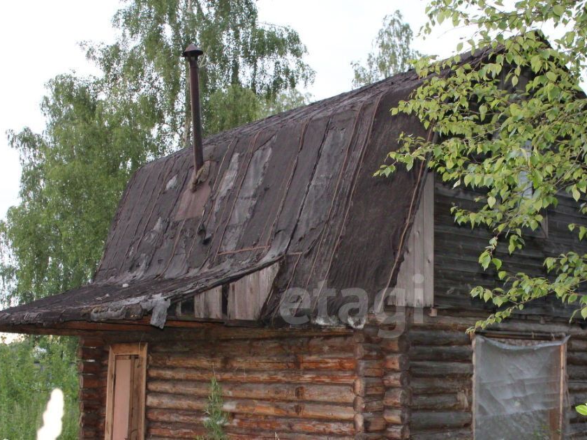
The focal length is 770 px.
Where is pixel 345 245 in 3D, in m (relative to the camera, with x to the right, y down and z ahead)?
(0.58, 0.29, 8.69)

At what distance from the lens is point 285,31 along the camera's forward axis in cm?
2505

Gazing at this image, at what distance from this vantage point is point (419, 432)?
8.74 m

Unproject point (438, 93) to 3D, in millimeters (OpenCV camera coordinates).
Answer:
(1625, -1417, 8556)

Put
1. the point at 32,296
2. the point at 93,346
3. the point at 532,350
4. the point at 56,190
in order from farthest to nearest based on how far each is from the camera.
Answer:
1. the point at 32,296
2. the point at 56,190
3. the point at 93,346
4. the point at 532,350

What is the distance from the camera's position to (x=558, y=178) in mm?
7793

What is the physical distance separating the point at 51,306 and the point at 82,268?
12.8 meters

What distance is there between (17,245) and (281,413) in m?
16.5

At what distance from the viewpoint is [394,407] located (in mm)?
8440

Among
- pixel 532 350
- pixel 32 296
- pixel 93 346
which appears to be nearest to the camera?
pixel 532 350

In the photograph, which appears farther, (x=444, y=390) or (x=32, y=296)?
(x=32, y=296)

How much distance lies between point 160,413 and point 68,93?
14683 mm

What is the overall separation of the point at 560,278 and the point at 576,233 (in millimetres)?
3956

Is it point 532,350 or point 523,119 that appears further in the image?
point 532,350

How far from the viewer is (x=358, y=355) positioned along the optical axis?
27.8ft

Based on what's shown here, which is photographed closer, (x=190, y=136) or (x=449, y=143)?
(x=449, y=143)

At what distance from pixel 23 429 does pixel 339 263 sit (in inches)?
319

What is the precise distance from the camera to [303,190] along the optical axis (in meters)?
9.92

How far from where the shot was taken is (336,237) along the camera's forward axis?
878 cm

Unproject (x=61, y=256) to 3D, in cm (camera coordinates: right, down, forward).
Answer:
(-700, 110, 2396)

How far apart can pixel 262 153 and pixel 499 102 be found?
4343 millimetres

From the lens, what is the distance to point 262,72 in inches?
979

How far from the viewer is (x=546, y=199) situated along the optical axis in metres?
7.47
